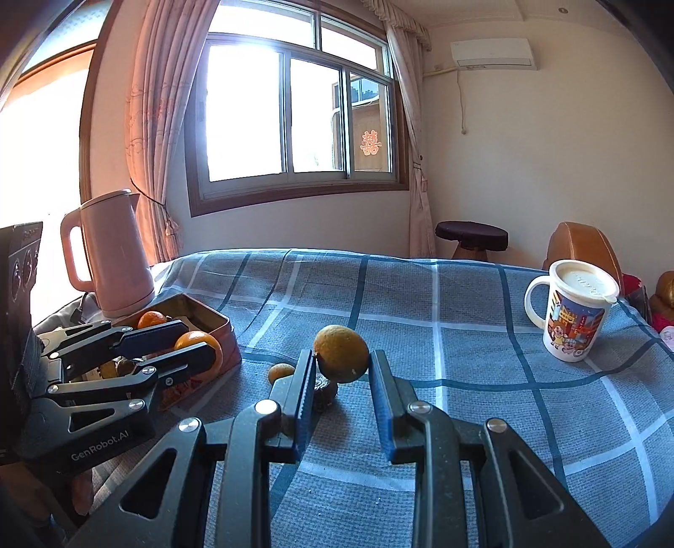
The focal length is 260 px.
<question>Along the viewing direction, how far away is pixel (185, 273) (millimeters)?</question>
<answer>443</answer>
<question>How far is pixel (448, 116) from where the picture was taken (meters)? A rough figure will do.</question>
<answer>1.87</answer>
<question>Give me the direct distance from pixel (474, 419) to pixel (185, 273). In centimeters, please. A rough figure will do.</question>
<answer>51</answer>
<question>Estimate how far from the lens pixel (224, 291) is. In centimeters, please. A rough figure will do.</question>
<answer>40</answer>
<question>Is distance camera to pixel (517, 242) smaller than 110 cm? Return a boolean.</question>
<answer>False</answer>
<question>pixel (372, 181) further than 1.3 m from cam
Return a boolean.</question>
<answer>True</answer>
